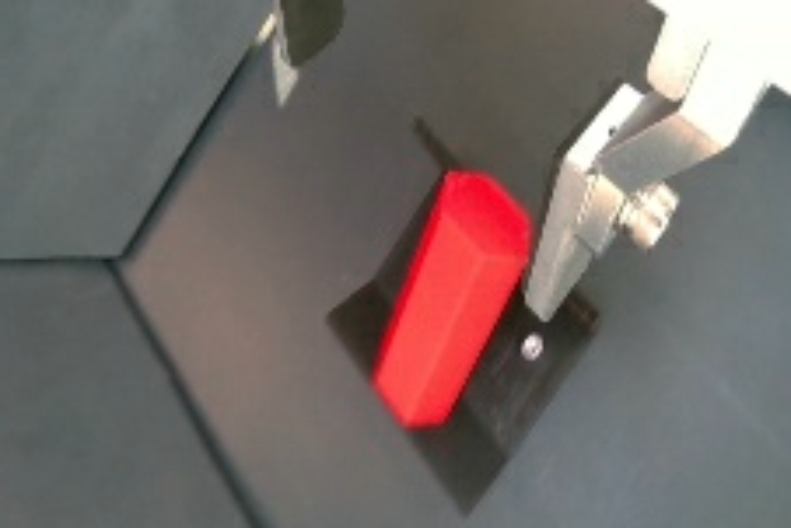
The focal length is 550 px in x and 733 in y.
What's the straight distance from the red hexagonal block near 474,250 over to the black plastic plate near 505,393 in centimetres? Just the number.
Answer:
10.6
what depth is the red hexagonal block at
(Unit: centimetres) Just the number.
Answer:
24.1
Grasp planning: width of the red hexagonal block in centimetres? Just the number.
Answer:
4.7
